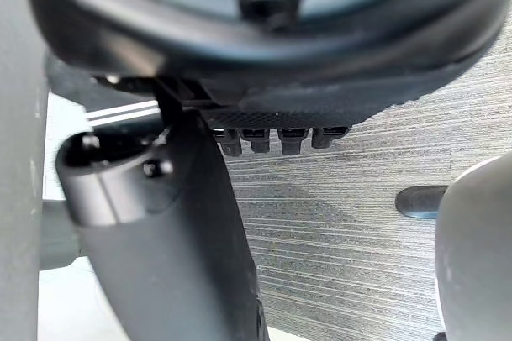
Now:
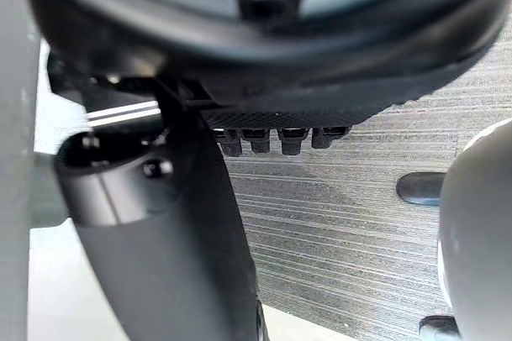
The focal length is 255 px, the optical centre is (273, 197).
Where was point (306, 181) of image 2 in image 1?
[307, 202]
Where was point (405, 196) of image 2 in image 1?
[405, 211]
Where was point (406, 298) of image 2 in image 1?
[417, 314]
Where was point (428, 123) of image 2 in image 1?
[420, 139]
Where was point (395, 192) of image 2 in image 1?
[395, 208]
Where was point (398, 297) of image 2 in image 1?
[409, 314]
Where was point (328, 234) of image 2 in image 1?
[332, 253]
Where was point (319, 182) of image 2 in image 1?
[320, 202]
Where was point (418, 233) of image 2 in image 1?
[422, 246]
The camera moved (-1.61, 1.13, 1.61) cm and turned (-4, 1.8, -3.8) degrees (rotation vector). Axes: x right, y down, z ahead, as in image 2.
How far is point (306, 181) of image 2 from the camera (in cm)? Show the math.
In image 1: (307, 202)
Lens distortion: small
Corrected for the turn = (307, 202) rotated by (4, -1.8, 3.8) degrees = (299, 186)
Shift in x = 299 - 306 = -7 px, too small to triangulate
Depth by eye ≈ 66.3 cm
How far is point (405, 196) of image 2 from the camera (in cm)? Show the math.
In image 1: (405, 211)
Lens distortion: small
Corrected for the turn = (405, 211) rotated by (4, -1.8, 3.8) degrees = (394, 201)
Shift in x = 394 - 405 = -11 px
Pixels from centre = 394 - 273 = 121 px
Depth = (focal length · move right - pixels from centre · move ahead) / shift = (255 · (-1.61) - 121 · 1.61) / (-11) = (-410.55 - 194.81) / (-11) = -605.36 / (-11) = 55.0 cm
